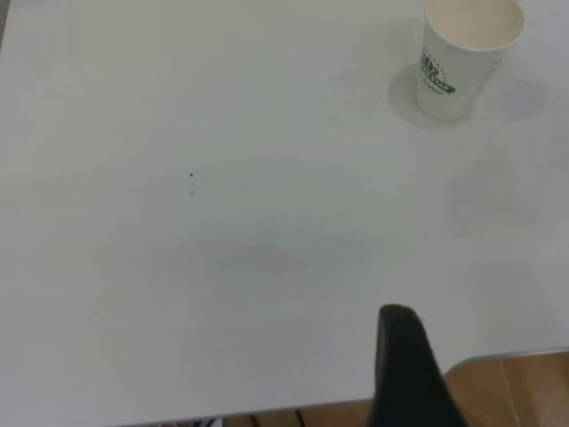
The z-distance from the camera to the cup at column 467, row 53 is 45.7 centimeters.
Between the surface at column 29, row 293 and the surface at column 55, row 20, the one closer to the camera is the surface at column 29, row 293.
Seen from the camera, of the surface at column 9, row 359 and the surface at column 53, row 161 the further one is the surface at column 53, row 161.
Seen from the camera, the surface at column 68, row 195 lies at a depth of 53.6 centimeters.
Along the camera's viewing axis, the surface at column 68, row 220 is 52.5 centimeters out.
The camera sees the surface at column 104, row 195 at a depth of 53.6 centimeters.
